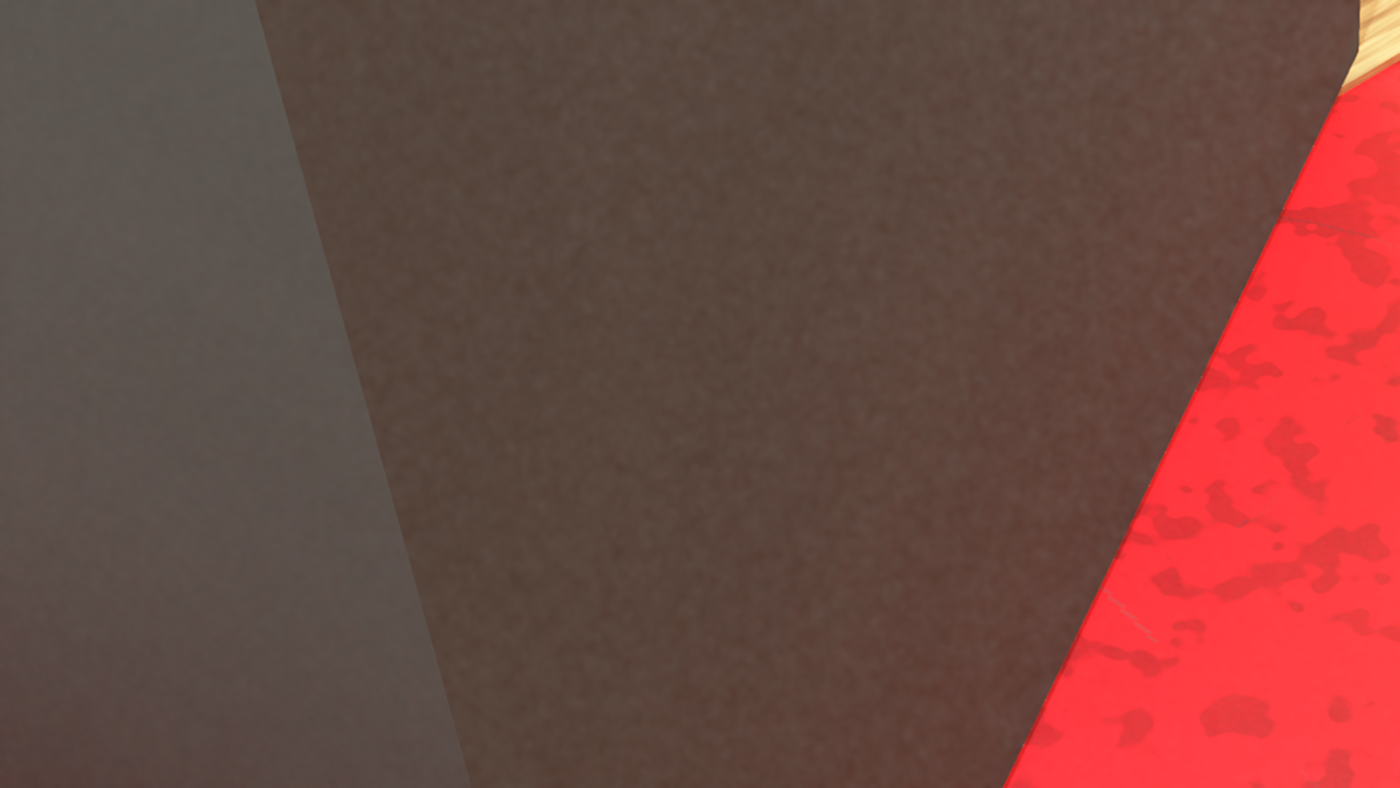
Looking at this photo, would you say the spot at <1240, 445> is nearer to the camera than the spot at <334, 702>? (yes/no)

No

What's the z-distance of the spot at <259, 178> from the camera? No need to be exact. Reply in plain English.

In this image, the depth of the spot at <259, 178> is roughly 18 cm.

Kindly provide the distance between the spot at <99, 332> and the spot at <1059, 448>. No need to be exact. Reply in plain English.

Measured point to point, the spot at <99, 332> and the spot at <1059, 448> are 17 cm apart.

